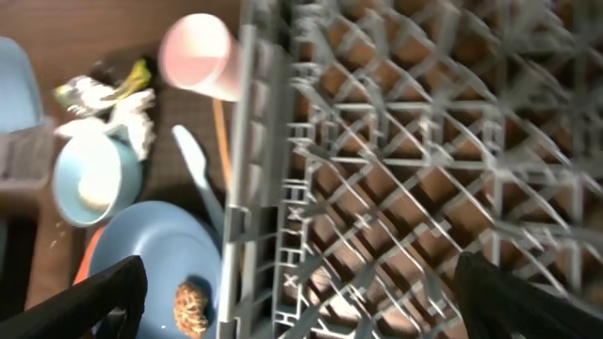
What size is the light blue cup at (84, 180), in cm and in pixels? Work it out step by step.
Physical span ≈ 12.4 cm
Edges: (54, 194), (136, 157)
Span in the image = √((136 − 54)² + (194 − 157)²) = 90 px
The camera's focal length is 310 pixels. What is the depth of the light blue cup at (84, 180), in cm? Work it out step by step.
Depth = focal length × physical span / span in the image = 310 × 12.4 / 90 = 42.7 cm
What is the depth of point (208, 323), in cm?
35.2
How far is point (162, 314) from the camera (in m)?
0.384
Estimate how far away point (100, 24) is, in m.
0.473
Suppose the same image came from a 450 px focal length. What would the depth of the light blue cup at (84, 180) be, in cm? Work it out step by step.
Depth = focal length × physical span / span in the image = 450 × 12.4 / 90 = 62.0 cm
